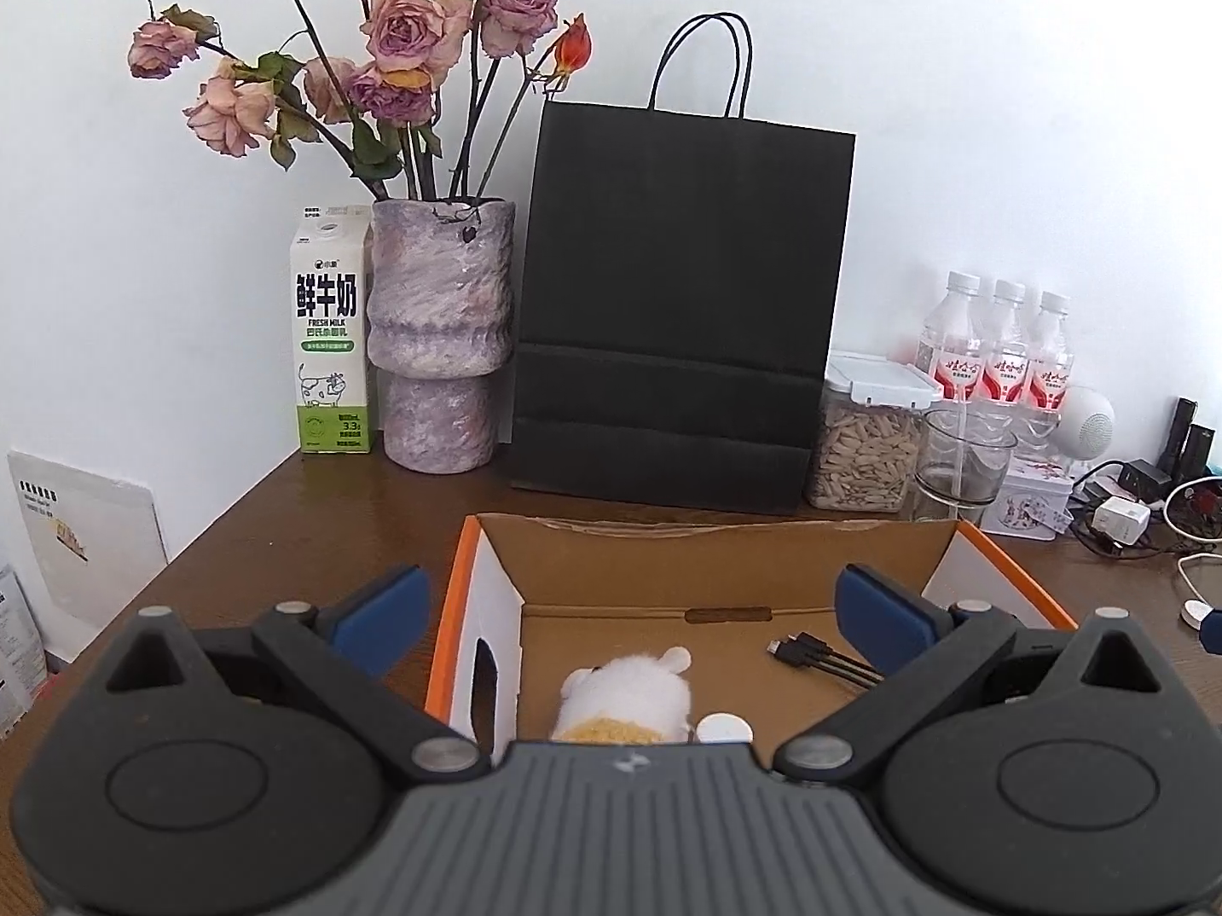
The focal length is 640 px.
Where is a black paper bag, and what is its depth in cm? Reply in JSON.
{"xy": [683, 246], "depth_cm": 48.9}
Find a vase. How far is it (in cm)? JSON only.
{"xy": [442, 265], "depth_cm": 48.3}
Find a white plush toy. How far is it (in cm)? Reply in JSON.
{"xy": [631, 700], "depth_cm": 25.5}
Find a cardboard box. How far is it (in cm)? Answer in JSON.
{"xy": [546, 596], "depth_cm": 37.9}
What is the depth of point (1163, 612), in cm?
39.4
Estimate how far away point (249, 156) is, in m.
0.569
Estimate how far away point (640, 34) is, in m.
0.526
